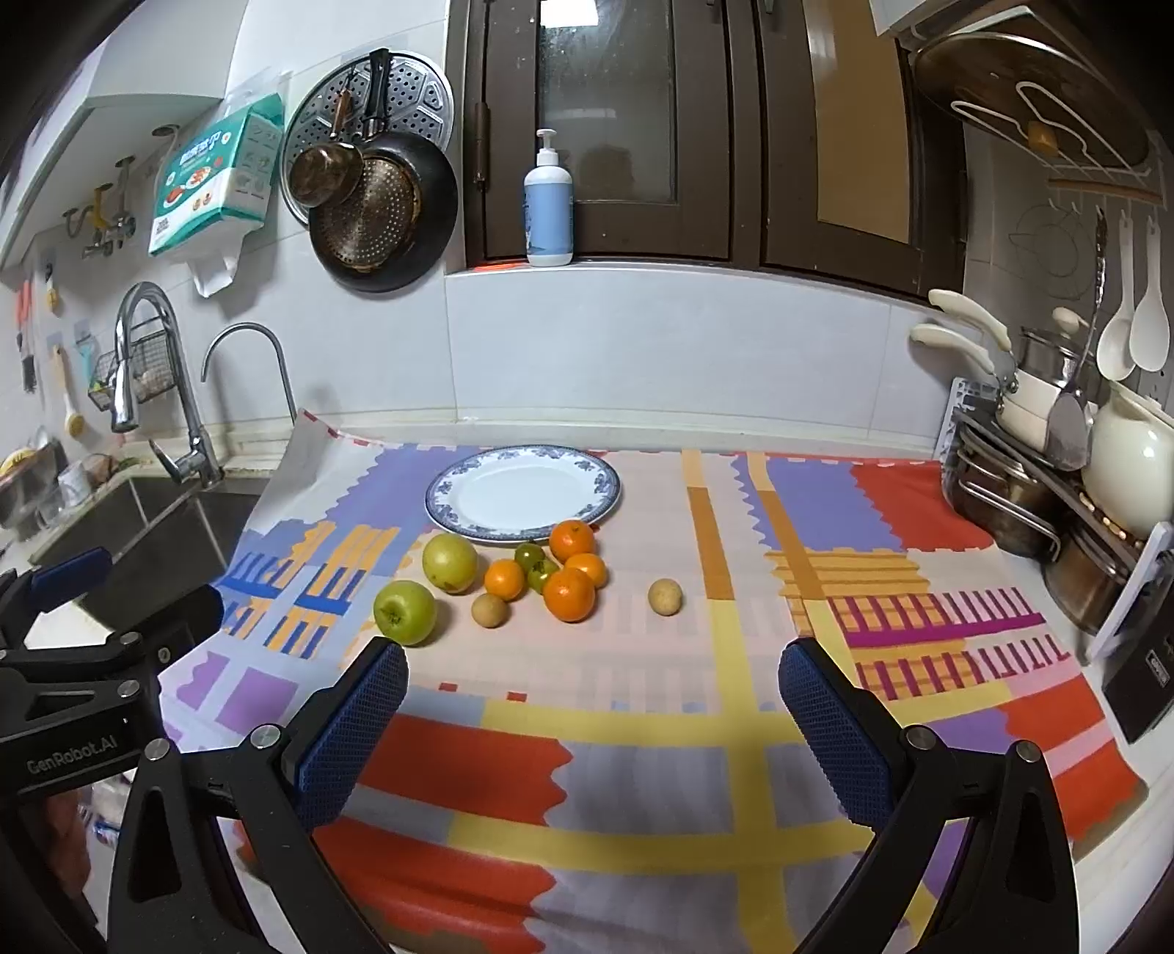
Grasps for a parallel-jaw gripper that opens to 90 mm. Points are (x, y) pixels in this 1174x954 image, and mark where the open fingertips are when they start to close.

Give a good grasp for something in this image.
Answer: [[415, 583], [490, 566]]

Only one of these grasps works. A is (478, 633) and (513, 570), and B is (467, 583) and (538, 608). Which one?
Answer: A

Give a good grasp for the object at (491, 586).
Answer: [[453, 625], [528, 570]]

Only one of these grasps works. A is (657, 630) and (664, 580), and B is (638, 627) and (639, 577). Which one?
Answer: A

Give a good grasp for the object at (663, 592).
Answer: [[635, 600], [693, 606]]

